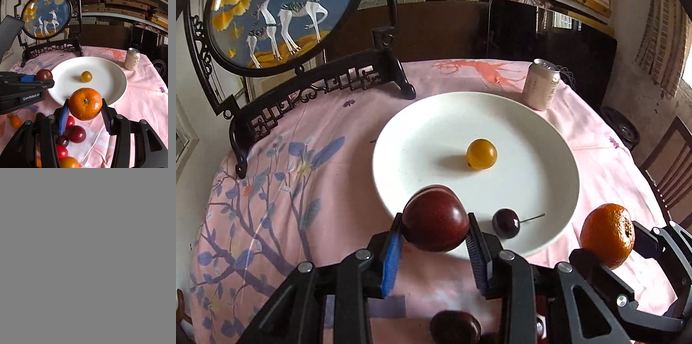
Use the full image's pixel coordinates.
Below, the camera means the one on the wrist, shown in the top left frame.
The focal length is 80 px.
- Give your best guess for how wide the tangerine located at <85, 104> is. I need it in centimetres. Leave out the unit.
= 4.2
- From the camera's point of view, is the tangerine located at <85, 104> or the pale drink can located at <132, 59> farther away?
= pale drink can
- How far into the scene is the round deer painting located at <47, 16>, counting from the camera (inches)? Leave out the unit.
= 12.8
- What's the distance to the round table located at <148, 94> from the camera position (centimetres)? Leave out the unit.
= 22.5
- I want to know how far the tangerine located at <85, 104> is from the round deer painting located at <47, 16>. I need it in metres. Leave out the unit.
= 0.487
